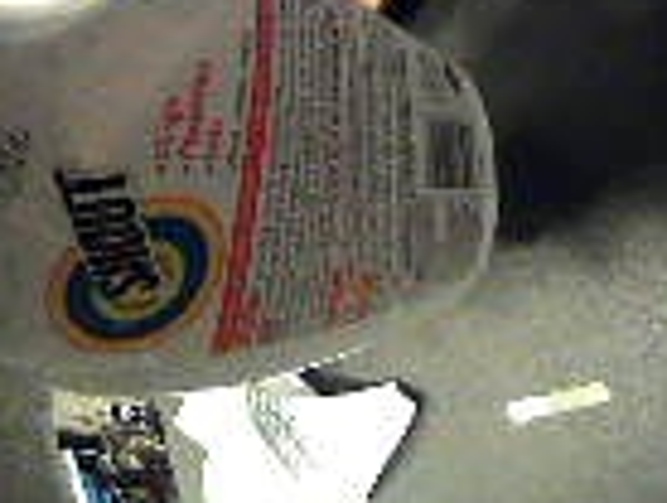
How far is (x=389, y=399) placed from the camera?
0.746ft

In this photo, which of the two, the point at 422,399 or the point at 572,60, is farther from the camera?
the point at 422,399

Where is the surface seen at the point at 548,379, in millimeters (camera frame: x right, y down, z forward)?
(90, 67, 157)

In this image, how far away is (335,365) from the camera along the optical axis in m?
0.28

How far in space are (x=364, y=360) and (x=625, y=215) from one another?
184 mm

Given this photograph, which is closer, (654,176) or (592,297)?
(654,176)

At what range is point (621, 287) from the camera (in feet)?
0.42

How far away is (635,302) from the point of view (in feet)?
0.40

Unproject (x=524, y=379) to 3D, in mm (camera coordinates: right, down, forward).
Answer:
(83, 68, 166)

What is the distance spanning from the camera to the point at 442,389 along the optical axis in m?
0.21

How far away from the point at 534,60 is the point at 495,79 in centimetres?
2.6

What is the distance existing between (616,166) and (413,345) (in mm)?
149

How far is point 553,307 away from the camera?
153 mm

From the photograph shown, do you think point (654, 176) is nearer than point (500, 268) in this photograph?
Yes

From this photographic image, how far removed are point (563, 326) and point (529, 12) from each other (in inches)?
6.50

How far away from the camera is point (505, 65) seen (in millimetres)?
164

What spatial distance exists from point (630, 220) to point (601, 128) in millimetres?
43

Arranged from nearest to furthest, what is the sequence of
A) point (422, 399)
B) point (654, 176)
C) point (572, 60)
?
point (654, 176) → point (572, 60) → point (422, 399)

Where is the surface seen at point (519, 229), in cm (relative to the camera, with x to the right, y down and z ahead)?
(8.7, -0.5, 16.5)

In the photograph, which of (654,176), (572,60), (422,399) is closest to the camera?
(654,176)

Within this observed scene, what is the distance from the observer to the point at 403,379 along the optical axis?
0.23 m

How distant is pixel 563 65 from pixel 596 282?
10.6 centimetres

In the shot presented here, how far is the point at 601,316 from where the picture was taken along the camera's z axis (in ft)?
0.45
